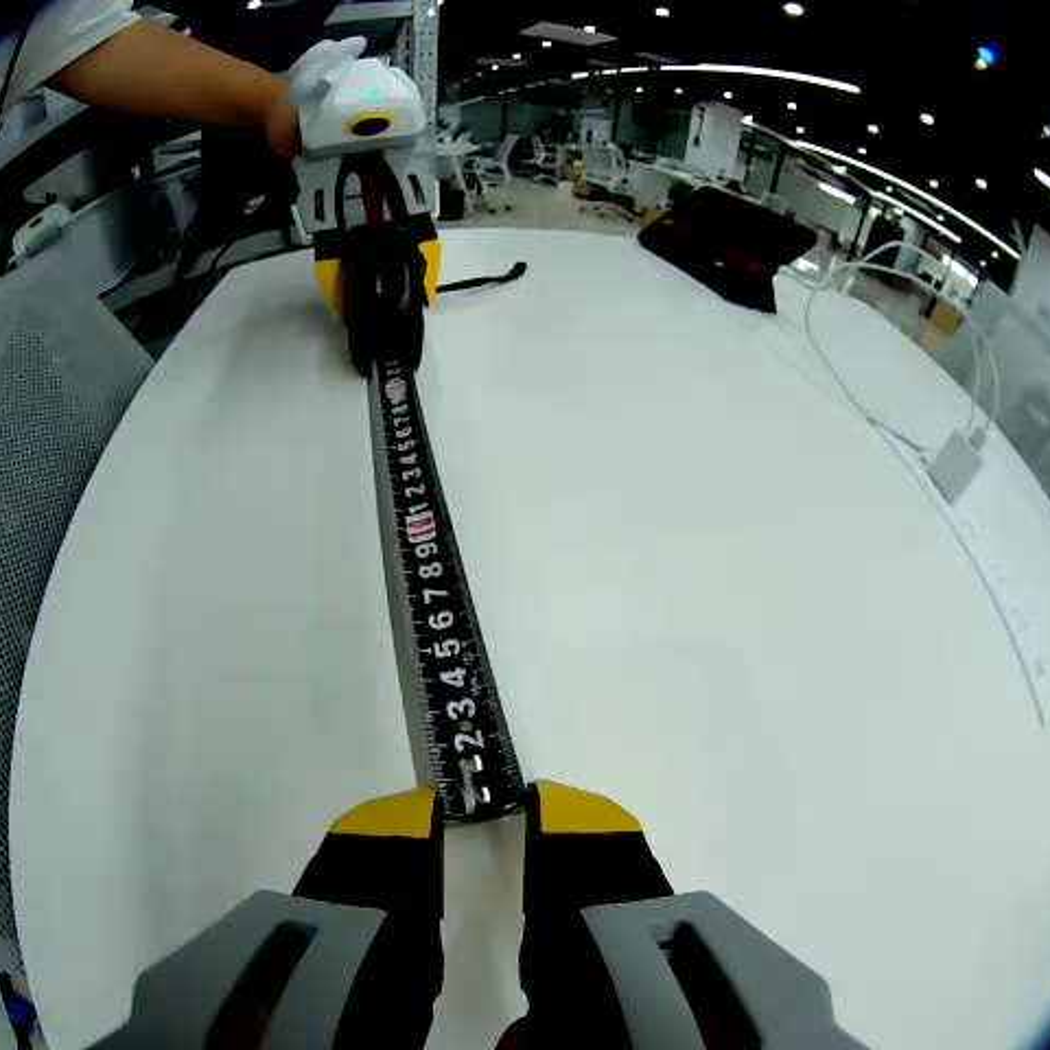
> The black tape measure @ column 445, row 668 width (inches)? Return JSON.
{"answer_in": 1.1}
